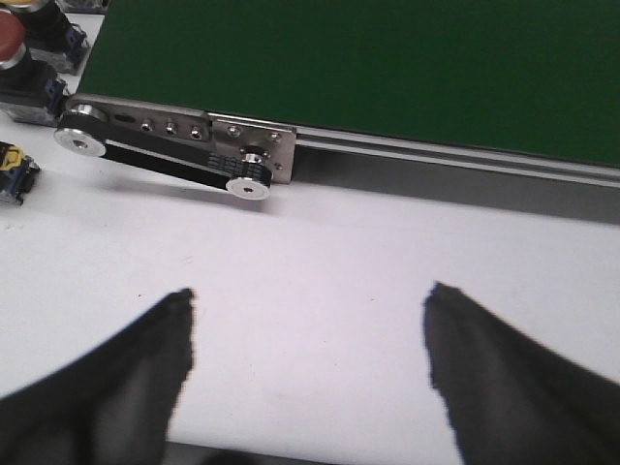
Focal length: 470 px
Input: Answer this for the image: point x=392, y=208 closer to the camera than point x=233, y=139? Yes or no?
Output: No.
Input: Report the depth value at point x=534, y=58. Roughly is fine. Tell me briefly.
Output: Estimated at 30 cm.
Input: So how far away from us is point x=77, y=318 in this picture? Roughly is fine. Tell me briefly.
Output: Roughly 29 cm from the viewpoint.
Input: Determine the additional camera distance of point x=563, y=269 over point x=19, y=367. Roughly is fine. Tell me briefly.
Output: Something like 5 cm.
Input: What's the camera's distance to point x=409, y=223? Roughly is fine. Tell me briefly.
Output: Approximately 33 cm.
